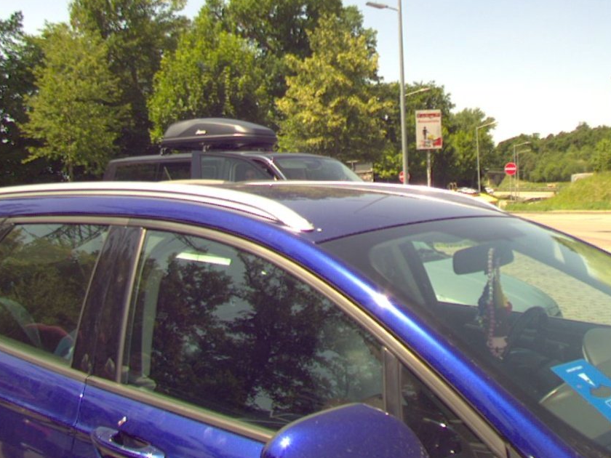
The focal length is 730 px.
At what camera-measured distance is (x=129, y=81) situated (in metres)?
46.7

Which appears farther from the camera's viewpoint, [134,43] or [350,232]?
[134,43]

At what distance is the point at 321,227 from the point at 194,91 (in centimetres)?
3240

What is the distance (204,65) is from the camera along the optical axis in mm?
34395

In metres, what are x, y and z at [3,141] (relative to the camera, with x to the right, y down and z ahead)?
(-17.17, -4.87, 40.71)

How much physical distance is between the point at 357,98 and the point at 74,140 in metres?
14.5

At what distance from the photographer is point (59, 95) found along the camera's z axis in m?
30.5

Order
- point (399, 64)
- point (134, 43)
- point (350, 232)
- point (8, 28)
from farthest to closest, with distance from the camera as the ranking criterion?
point (134, 43) → point (8, 28) → point (399, 64) → point (350, 232)

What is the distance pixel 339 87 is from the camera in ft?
80.6

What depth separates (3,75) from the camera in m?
38.1

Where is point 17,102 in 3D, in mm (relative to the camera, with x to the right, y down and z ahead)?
(-15131, -6461, 37506)

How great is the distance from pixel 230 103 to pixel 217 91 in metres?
0.84

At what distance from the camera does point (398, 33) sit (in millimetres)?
26886

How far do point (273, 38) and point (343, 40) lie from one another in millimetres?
51841

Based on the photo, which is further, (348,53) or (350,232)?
(348,53)

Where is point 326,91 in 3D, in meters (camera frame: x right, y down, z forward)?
(0.69, -4.46, 24.00)

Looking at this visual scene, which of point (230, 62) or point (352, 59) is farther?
point (230, 62)

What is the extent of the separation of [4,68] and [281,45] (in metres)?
34.4

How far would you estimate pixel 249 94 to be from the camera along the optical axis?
3554 centimetres

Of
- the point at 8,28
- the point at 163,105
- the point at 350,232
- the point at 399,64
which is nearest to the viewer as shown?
the point at 350,232

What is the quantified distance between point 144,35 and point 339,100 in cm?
2965

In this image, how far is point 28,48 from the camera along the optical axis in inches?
1615

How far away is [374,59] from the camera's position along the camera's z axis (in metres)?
23.9
